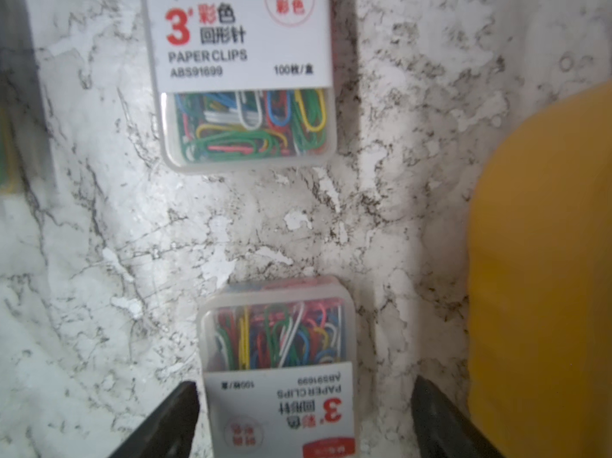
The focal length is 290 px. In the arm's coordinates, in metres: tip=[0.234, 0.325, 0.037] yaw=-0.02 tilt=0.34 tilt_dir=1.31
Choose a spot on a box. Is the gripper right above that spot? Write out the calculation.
Box: at (553, 253)
Going straight down, the gripper lands at: (308, 401)
Gap right in the image ~ 0.053 m
Gap up in the image ~ 0.050 m
Image right, in the arm's axes = (cos(yaw), sin(yaw)) = (cos(-0.02), sin(-0.02)) = (1.000, -0.020)
Image up, in the arm's axes = (-sin(yaw), cos(yaw)) = (0.020, 1.000)
Move = gap right * image right + gap up * image up = 0.053 * (1.000, -0.020) + 0.050 * (0.020, 1.000) = (0.054, 0.049) m
Goal = tip + move = (0.234, 0.325) + (0.054, 0.049) = (0.288, 0.374) m
Distance to move = sqrt(0.054**2 + 0.049**2) = 0.073 m
Lined up (within 0.02 m)? 0.073 >= 0.02, so no
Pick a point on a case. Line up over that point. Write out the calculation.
Case: at (275, 334)
Going straight down, the gripper lands at: (308, 401)
Gap right in the image ~ -0.010 m
Gap up in the image ~ 0.022 m
Image right, in the arm's axes = (cos(yaw), sin(yaw)) = (cos(-0.02), sin(-0.02)) = (1.000, -0.020)
Image up, in the arm's axes = (-sin(yaw), cos(yaw)) = (0.020, 1.000)
Move = gap right * image right + gap up * image up = -0.010 * (1.000, -0.020) + 0.022 * (0.020, 1.000) = (-0.010, 0.022) m
Goal = tip + move = (0.234, 0.325) + (-0.010, 0.022) = (0.224, 0.347) m
Distance to move = sqrt((-0.010)**2 + 0.022**2) = 0.024 m
Lined up before moving (within 0.02 m)? 0.024 >= 0.02, so no
